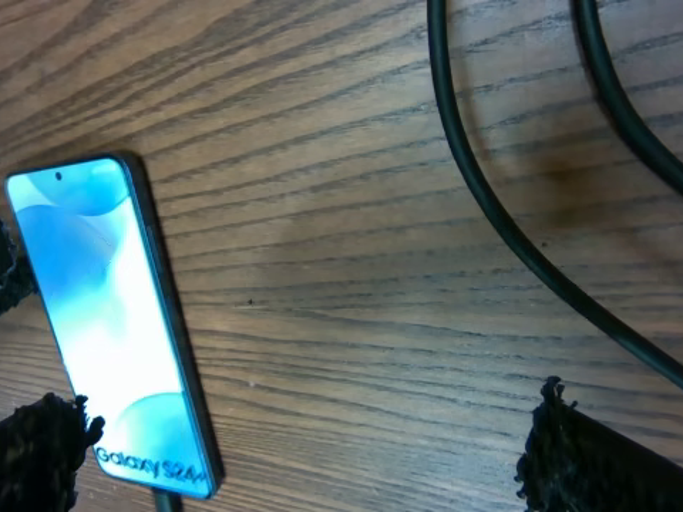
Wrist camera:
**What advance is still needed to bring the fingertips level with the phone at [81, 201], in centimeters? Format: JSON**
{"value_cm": 10.3}

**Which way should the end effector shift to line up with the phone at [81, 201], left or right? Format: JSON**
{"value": "left"}

